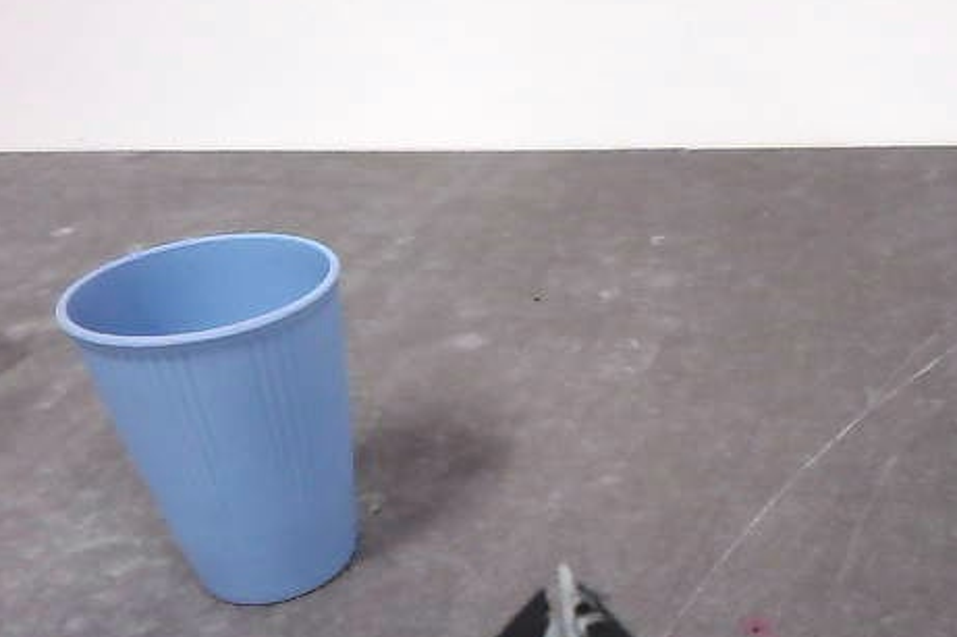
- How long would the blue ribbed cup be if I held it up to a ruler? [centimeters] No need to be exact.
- about 12 cm
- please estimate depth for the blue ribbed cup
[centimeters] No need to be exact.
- about 26 cm
